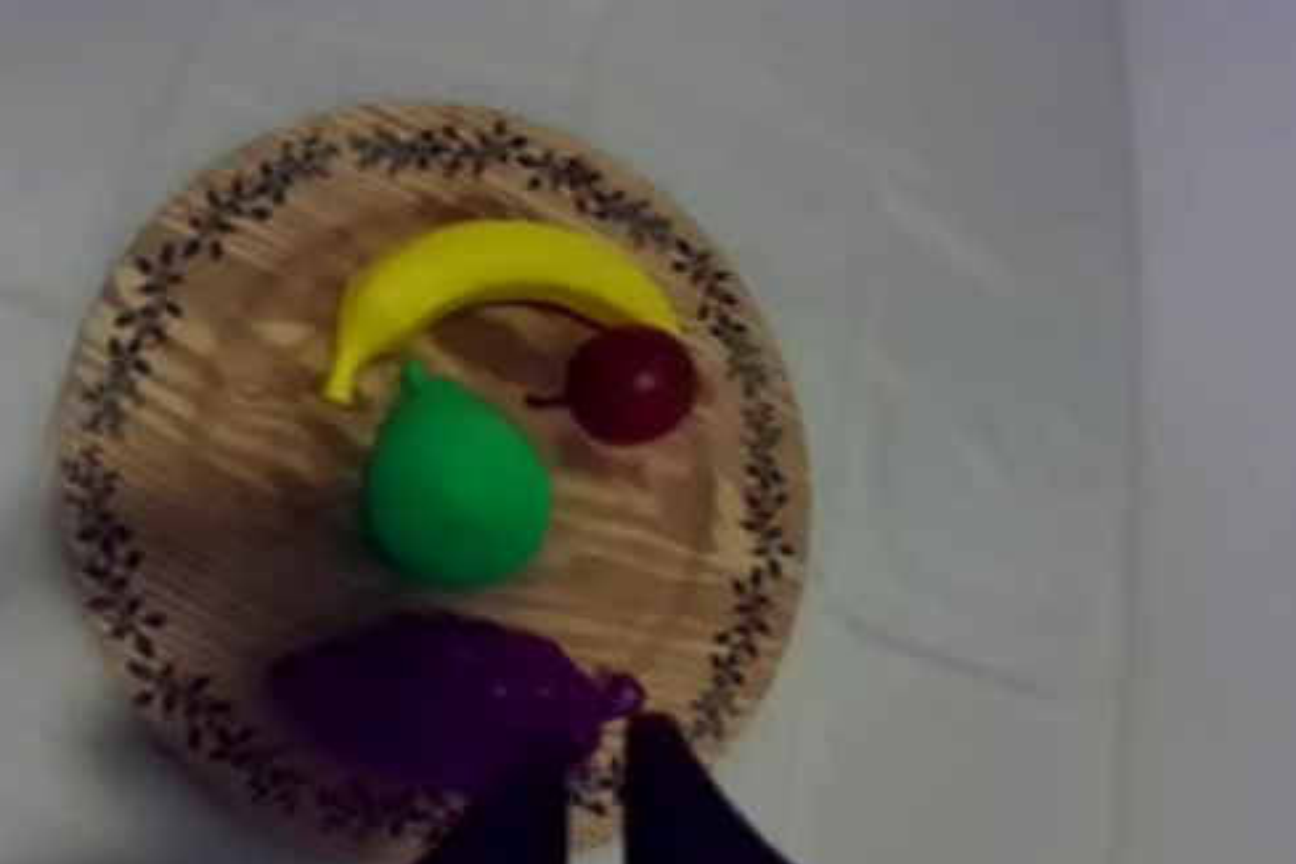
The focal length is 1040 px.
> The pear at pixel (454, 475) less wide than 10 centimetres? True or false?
True.
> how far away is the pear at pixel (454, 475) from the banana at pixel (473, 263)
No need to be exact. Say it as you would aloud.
Nine centimetres.
